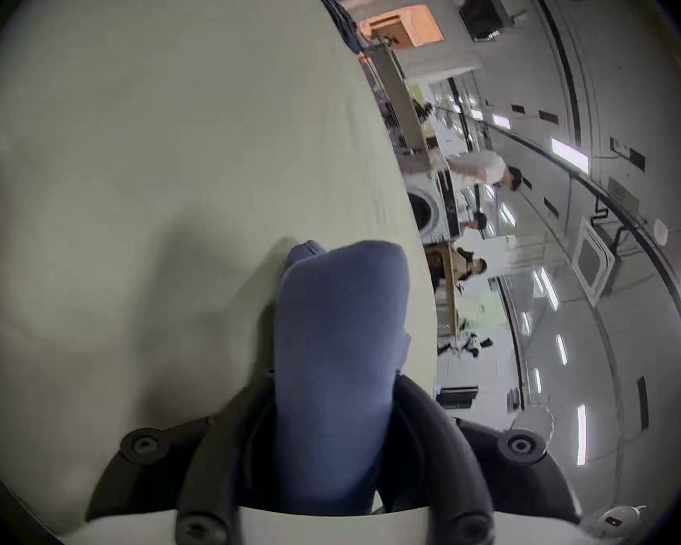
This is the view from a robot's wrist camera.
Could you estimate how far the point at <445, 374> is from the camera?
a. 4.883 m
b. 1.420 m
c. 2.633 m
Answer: a
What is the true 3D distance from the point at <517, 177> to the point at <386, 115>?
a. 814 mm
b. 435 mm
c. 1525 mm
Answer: c
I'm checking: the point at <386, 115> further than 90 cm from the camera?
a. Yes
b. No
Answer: a
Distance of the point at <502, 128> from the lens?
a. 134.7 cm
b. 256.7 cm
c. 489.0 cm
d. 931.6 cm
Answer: c
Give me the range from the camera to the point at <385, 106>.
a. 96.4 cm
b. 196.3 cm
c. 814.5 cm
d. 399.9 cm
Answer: b
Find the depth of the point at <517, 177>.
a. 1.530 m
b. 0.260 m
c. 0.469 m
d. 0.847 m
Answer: a
